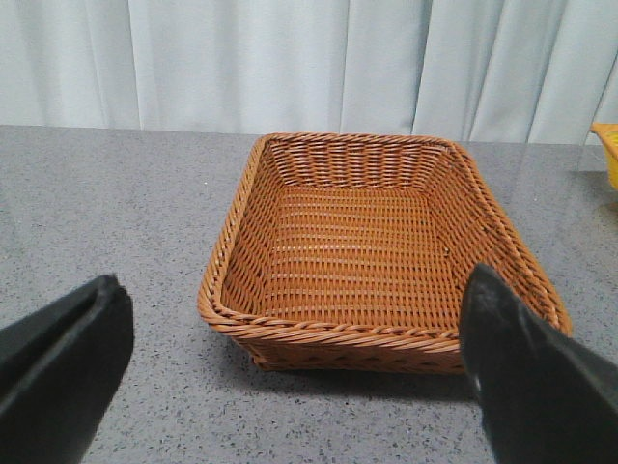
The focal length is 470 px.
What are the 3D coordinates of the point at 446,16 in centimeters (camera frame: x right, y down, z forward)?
(18.9, -26.8, 66.0)

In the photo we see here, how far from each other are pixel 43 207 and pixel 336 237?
33.3 centimetres

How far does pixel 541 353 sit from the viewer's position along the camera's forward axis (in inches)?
3.01

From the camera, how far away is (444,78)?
707 mm

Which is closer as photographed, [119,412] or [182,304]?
[119,412]

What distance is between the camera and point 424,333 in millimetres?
289

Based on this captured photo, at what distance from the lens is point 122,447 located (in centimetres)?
29.0

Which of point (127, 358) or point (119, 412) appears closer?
point (127, 358)

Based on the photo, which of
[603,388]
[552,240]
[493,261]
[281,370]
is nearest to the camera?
[603,388]

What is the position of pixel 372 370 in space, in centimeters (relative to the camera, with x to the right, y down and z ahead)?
(4.5, 11.5, 34.0)

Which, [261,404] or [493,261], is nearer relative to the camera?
[261,404]

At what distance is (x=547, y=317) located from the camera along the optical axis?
1.020 ft

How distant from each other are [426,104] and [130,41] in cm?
44.3

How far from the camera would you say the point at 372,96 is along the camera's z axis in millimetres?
724

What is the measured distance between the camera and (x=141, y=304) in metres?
0.403

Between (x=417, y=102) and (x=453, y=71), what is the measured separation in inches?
2.63

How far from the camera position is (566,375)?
7.1cm

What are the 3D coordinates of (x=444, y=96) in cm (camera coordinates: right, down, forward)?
(20.5, -17.4, 72.2)

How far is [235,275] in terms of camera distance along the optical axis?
1.201 feet

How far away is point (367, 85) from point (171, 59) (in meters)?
0.291

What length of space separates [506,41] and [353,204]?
0.357 m

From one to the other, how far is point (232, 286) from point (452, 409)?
0.175m

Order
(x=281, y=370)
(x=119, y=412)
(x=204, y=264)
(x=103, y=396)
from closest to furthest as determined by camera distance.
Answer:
1. (x=103, y=396)
2. (x=119, y=412)
3. (x=281, y=370)
4. (x=204, y=264)
